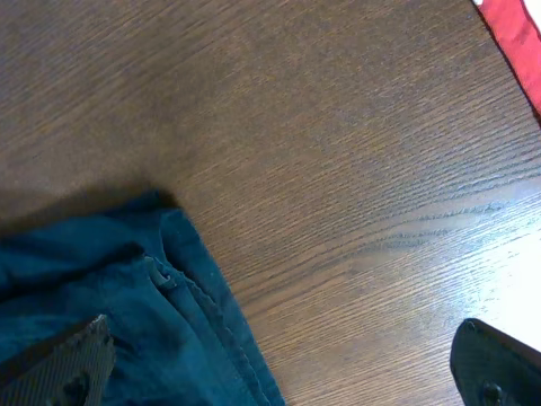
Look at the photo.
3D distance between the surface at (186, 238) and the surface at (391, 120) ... 16 cm
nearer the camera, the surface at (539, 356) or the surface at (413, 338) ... the surface at (539, 356)
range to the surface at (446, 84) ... 21 cm
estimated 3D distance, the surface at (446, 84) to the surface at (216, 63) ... 14 cm
